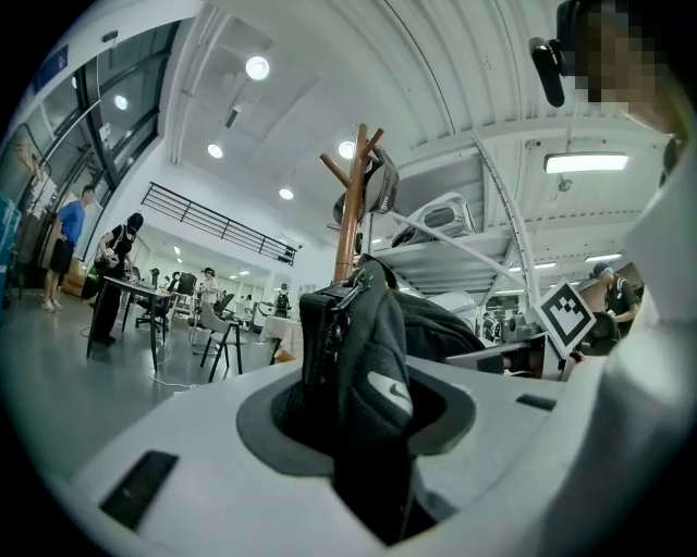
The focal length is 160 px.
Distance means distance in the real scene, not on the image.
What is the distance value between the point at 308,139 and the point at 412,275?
173.35 inches

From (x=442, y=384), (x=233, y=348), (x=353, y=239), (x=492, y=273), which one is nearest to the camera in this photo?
(x=442, y=384)

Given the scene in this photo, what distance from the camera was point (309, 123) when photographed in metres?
3.003

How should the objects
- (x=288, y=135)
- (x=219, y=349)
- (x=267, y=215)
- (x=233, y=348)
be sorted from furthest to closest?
(x=267, y=215)
(x=288, y=135)
(x=233, y=348)
(x=219, y=349)

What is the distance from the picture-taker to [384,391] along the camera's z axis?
6.5 centimetres

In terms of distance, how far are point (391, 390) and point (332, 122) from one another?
15.157 ft

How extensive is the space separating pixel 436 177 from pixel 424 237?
0.393m

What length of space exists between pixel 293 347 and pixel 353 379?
71.63 inches

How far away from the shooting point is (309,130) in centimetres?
315.2

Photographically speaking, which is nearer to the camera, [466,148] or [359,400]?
[359,400]

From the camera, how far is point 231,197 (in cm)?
436.8

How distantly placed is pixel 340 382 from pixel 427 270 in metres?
0.901

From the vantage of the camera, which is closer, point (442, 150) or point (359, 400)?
point (359, 400)

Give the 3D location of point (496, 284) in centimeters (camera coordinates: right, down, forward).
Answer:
(92.5, 6.9, 84.9)

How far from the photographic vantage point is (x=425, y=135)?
1293 mm

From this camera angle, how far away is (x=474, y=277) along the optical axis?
871mm

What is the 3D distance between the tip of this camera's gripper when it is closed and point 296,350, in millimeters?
1817

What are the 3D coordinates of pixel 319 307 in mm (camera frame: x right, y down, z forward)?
(-16, 17, 79)

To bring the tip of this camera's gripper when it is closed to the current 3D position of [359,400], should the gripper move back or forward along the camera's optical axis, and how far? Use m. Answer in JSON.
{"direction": "back", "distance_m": 0.044}

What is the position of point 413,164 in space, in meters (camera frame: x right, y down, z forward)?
(0.313, -0.552, 0.713)

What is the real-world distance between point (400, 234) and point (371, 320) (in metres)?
0.687

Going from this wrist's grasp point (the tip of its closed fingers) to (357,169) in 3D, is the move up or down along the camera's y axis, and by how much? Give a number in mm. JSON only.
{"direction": "up", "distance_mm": 301}

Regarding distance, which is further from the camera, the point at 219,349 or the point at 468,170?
the point at 219,349

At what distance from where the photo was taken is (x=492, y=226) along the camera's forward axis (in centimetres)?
236.5

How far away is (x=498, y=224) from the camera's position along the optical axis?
2.271 metres

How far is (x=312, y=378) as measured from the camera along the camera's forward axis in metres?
0.074

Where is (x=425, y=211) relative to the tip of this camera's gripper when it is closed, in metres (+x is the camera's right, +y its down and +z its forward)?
(0.288, -0.302, 0.492)
